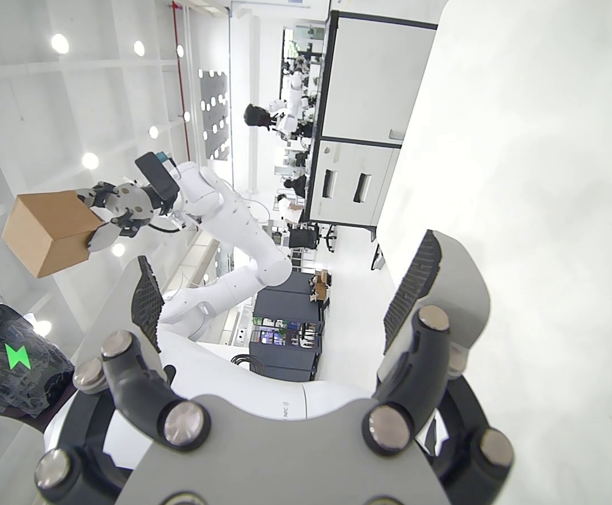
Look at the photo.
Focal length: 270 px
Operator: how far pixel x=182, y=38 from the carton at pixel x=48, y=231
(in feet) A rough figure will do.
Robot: 21 ft
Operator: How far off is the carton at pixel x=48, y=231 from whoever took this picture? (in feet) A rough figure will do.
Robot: 1 ft
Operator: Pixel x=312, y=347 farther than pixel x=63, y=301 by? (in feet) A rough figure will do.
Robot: 6 ft
